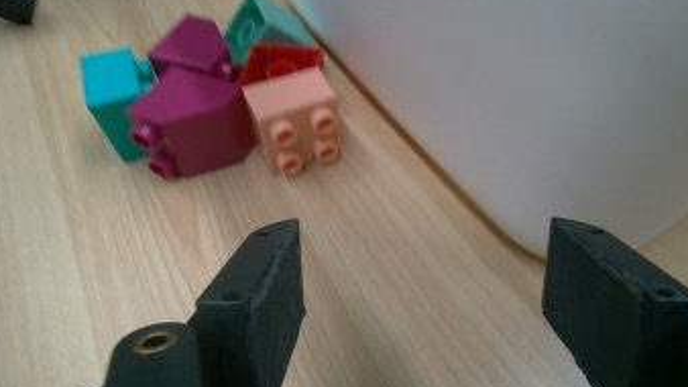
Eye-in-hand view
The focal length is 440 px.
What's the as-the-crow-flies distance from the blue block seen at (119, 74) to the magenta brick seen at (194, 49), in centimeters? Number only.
3.0

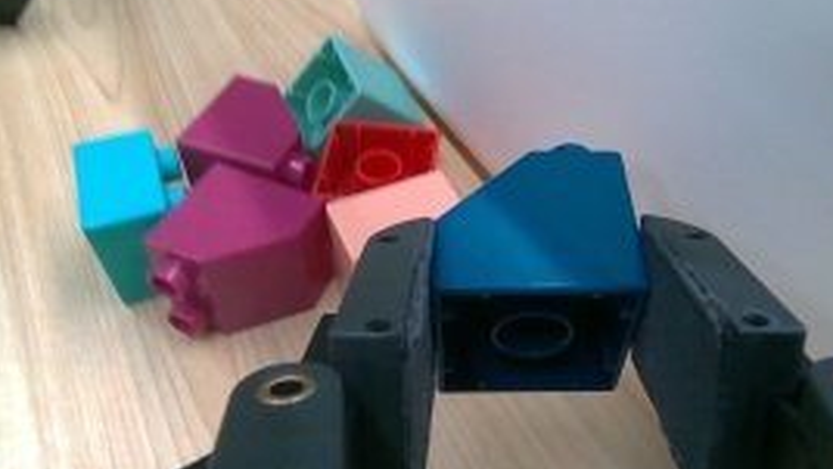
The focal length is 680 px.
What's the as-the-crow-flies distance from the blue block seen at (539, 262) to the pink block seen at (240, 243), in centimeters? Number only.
8.7

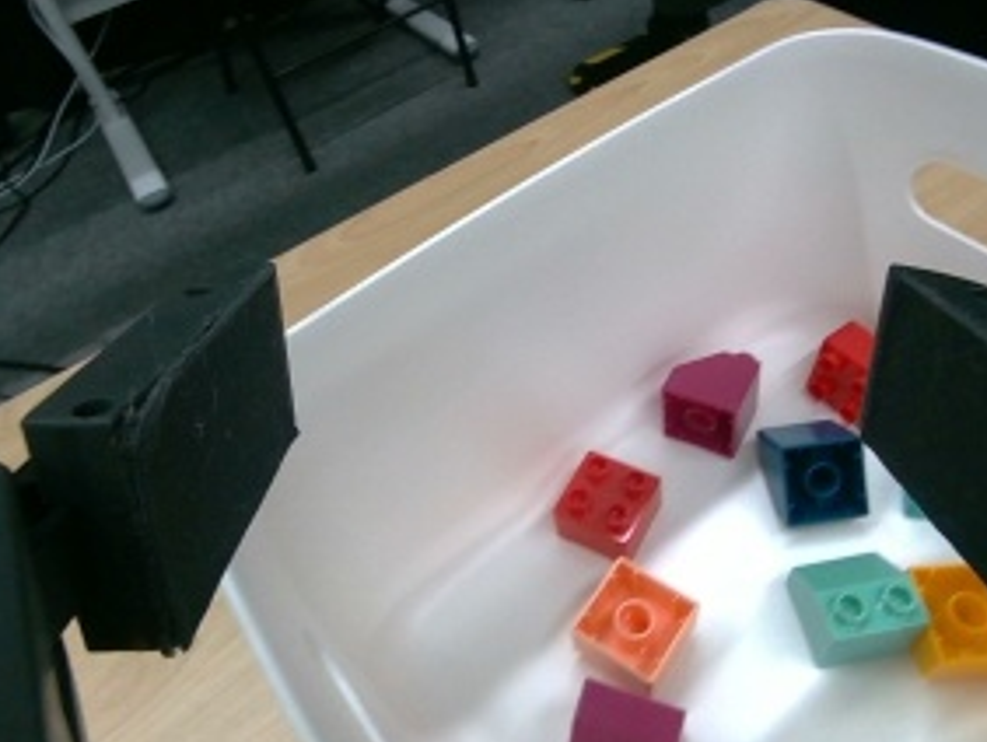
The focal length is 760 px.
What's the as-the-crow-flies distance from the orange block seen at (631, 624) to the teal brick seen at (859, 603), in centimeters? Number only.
7.4

